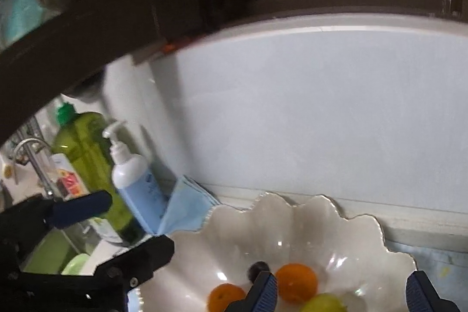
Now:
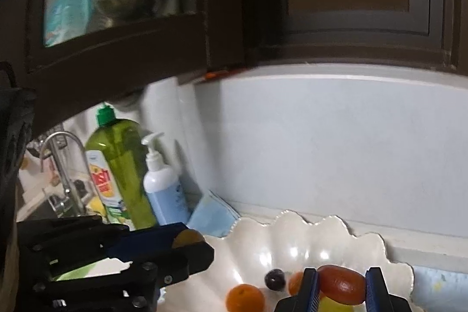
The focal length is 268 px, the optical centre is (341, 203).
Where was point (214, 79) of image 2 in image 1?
[174, 51]
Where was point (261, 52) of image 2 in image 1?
[225, 14]
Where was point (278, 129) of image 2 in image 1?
[246, 100]
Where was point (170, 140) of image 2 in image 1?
[136, 126]
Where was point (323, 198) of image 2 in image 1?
[307, 175]
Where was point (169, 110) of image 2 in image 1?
[130, 94]
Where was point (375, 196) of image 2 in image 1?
[367, 170]
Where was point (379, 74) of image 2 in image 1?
[364, 23]
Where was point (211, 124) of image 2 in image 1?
[173, 103]
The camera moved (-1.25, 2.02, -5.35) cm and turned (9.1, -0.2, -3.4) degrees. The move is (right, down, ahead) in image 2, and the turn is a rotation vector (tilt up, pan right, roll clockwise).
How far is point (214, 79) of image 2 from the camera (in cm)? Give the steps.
Match in image 1: (174, 51)
Lens distortion: too large to triangulate
Estimated depth ≈ 29.6 cm
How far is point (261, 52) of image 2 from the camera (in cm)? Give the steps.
Match in image 1: (225, 14)
Lens distortion: too large to triangulate
Estimated depth ≈ 33.8 cm
